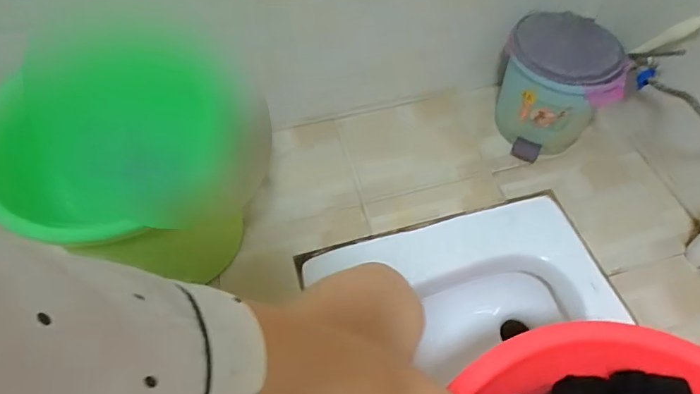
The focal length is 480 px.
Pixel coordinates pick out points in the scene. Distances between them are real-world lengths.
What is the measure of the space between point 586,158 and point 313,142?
62.7 cm

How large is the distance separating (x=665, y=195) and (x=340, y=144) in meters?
0.713

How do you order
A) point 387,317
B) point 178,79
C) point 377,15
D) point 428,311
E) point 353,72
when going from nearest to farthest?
point 387,317 < point 178,79 < point 428,311 < point 377,15 < point 353,72

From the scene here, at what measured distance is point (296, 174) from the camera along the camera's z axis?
1028 millimetres

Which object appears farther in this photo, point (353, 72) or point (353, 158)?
point (353, 72)

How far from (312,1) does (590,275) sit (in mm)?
852

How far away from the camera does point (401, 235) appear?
0.967 meters

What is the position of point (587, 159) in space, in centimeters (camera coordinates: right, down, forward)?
(54.7, -8.6, 104.4)

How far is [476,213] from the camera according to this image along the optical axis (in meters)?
0.988

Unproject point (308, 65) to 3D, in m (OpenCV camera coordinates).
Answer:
(-0.113, -0.364, 1.326)

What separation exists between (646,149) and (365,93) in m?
0.757

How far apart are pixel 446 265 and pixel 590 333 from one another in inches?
13.30

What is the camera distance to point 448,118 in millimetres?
1115

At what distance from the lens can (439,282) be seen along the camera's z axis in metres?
0.946

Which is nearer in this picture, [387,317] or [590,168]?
[387,317]

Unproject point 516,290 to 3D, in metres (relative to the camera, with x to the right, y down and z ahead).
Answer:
(0.341, 0.190, 0.949)

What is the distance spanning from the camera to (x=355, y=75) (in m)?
1.354

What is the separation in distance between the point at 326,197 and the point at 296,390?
72.5cm

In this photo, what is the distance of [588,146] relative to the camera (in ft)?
3.506

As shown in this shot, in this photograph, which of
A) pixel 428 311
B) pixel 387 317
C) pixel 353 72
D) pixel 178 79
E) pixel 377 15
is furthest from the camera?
pixel 353 72

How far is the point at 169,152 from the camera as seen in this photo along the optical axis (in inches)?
28.83

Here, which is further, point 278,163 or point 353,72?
point 353,72

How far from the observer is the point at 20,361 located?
19.3cm
